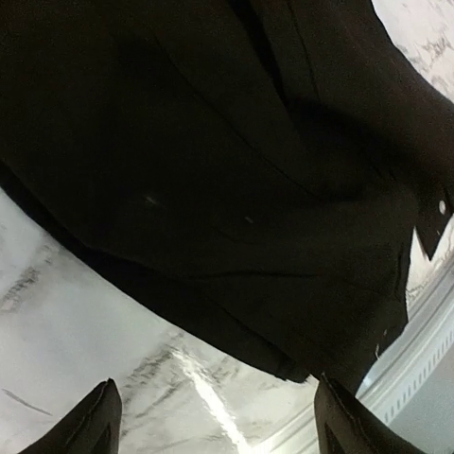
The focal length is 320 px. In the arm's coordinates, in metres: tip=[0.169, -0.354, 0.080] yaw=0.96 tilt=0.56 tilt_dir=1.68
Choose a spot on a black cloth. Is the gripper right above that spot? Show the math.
Black cloth: pixel (239, 158)
Going straight down, the gripper lands at: (159, 330)
Offset right in the image ≈ 0.042 m
Offset up in the image ≈ 0.086 m
Image right, in the arm's axes = (cos(yaw), sin(yaw)) = (cos(0.96), sin(0.96)) = (0.574, 0.819)
Image up, in the arm's axes = (-sin(yaw), cos(yaw)) = (-0.819, 0.574)
Move = offset right * image right + offset up * image up = 0.042 * (0.574, 0.819) + 0.086 * (-0.819, 0.574) = (-0.046, 0.084) m
Goal = tip + move = (0.169, -0.354) + (-0.046, 0.084) = (0.123, -0.270) m
Distance to move = sqrt((-0.046)^2 + 0.084^2) = 0.096 m
Lined up (within 0.02 m)? 0.096 >= 0.02, so no
